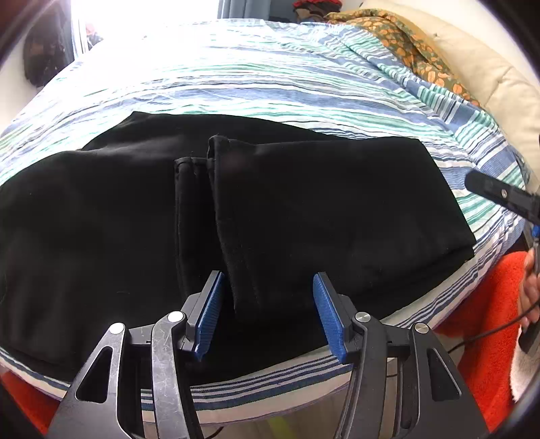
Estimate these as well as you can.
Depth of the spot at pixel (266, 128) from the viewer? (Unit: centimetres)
Approximately 19.7 centimetres.
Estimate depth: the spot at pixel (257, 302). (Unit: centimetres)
That's 11.2 centimetres.
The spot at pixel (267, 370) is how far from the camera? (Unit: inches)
Approximately 4.4 inches.
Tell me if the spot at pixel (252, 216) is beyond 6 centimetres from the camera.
Yes
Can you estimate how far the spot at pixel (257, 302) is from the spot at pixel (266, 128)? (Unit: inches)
They're about 6.5 inches apart.
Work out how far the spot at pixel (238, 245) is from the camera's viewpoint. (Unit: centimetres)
The camera is 12.2 centimetres from the spot at pixel (238, 245).
